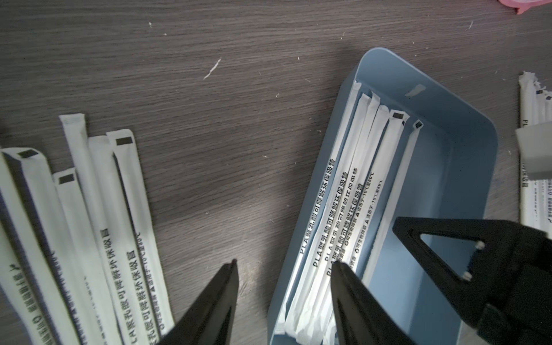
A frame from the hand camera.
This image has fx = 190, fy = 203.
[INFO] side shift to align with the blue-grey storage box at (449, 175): right by 20 centimeters
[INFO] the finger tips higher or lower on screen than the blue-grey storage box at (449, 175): lower
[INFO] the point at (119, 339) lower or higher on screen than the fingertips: lower
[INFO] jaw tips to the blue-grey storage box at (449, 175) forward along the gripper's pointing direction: 14 centimeters
